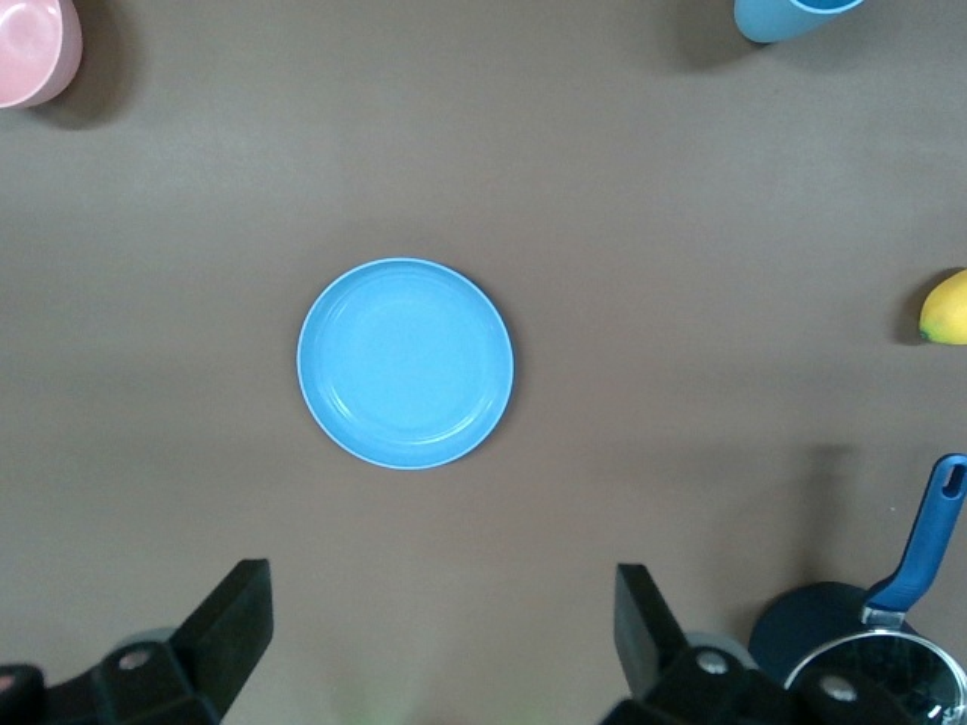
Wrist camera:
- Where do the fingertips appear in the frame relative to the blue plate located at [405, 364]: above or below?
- In the frame, the fingertips are below the blue plate located at [405, 364].
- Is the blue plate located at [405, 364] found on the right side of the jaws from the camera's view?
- No.
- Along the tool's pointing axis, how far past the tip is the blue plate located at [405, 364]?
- Close to 39.6cm.
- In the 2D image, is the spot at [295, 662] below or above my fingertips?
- The spot at [295, 662] appears below the fingertips in the 2D image.
